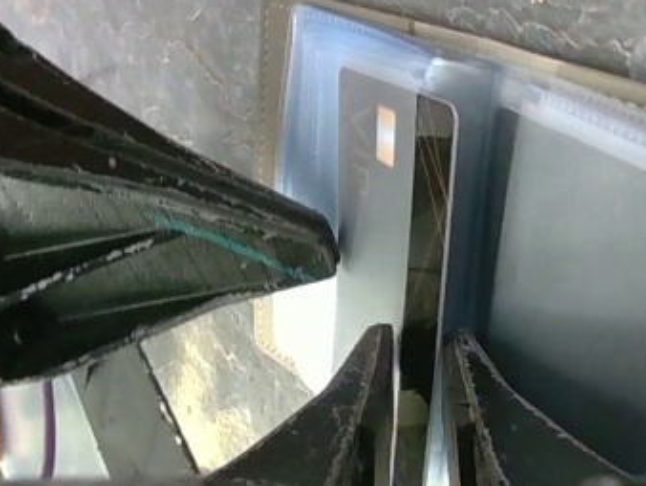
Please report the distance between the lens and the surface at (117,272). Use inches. About 6.8 inches.
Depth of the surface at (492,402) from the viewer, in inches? About 3.9 inches.
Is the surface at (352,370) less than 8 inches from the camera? Yes
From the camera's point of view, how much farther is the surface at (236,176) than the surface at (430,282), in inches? My estimate is 1.2 inches.
